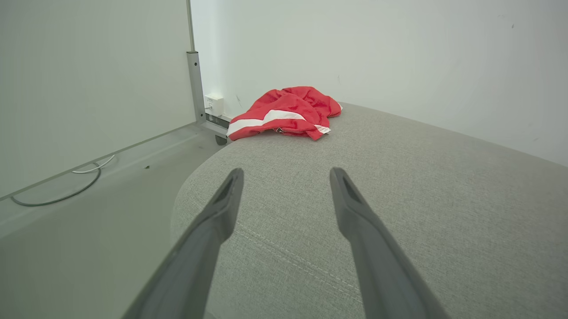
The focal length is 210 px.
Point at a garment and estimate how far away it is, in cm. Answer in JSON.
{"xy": [293, 110], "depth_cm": 41.2}
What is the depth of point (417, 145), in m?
0.37
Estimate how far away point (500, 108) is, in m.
0.54
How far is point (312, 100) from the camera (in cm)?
47.4
